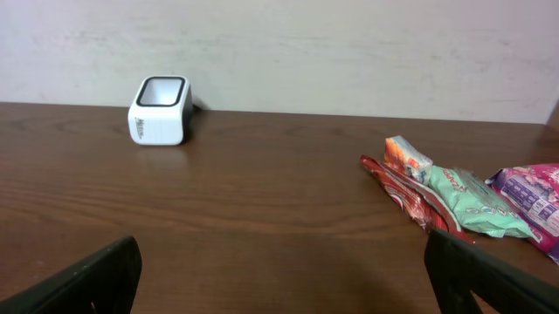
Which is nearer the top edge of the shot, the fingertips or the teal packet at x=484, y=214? the teal packet at x=484, y=214
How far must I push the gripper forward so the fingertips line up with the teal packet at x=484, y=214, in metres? 0.179
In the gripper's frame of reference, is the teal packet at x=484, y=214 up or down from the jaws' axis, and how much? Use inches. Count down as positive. +4.4
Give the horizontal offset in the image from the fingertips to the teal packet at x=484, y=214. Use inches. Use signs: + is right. +8.8
